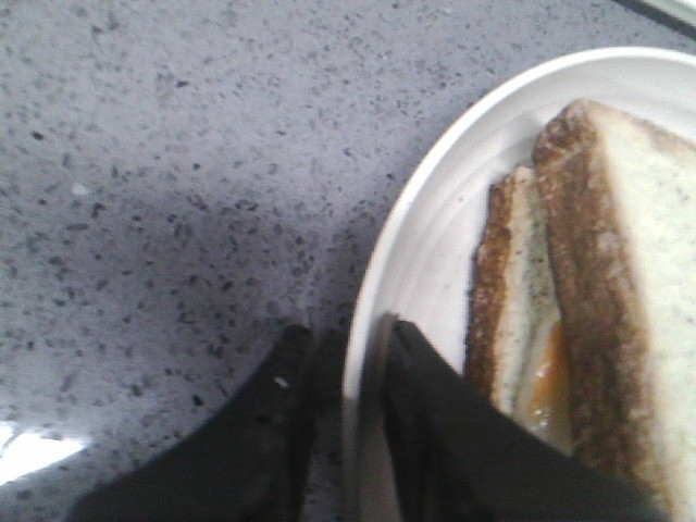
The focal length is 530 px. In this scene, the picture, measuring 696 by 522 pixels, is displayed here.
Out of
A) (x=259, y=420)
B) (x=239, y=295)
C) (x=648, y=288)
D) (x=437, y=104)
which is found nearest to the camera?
(x=259, y=420)

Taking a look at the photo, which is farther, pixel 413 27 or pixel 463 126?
pixel 413 27

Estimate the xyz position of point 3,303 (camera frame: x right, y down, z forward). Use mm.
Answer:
(-70, 14, 109)

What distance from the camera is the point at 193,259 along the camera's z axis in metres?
0.123

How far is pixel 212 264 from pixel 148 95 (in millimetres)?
44

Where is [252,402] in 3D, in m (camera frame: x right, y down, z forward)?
(-0.015, 0.026, 0.085)

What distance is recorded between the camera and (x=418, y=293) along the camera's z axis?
135mm

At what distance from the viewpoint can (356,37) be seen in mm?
150

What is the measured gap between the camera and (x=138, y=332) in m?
0.116

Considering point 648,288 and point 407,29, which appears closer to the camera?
point 648,288

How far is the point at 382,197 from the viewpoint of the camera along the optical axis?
0.469ft

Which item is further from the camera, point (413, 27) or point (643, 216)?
point (413, 27)

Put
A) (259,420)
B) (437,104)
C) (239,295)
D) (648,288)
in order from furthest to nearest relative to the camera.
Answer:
(437,104), (239,295), (648,288), (259,420)

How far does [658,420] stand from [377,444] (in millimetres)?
54

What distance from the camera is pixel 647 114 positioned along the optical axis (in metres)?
0.162

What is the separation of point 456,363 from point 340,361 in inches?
1.19

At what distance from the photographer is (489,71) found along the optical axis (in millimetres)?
163

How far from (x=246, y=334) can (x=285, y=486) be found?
2.03 inches

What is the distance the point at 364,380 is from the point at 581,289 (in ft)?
0.157

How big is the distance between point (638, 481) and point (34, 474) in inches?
4.34

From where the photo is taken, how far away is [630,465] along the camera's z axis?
8.9cm

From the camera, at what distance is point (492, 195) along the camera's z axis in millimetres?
144

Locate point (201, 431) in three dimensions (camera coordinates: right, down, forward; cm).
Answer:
(-2.1, 2.7, 7.6)
